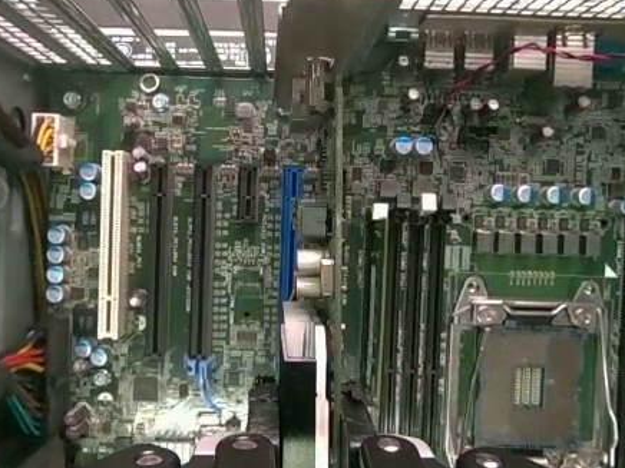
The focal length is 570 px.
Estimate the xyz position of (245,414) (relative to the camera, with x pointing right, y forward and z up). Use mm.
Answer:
(-32, 268, -86)

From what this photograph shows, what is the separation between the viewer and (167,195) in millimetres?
260

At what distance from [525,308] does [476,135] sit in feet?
0.280

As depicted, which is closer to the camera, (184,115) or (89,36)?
(89,36)

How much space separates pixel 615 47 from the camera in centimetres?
26.1

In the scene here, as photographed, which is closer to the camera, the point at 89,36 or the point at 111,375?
the point at 89,36

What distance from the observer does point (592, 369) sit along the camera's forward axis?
278mm

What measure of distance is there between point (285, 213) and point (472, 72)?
0.108 metres

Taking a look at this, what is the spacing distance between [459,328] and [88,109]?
0.205 meters

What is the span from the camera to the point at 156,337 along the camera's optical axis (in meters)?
0.264

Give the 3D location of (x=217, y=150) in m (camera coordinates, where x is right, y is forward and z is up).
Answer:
(-0.045, 0.265, 0.039)

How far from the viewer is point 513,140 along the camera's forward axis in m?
0.273

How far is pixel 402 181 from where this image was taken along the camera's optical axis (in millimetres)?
270

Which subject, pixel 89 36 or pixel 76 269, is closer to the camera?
pixel 89 36

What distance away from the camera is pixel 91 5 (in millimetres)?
178

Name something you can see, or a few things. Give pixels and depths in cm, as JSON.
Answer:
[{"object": "motherboard", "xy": [511, 205], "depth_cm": 27.3}, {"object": "gpu", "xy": [303, 377], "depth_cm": 13.5}]

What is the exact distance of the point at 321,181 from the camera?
0.268 m

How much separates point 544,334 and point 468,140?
0.099 m
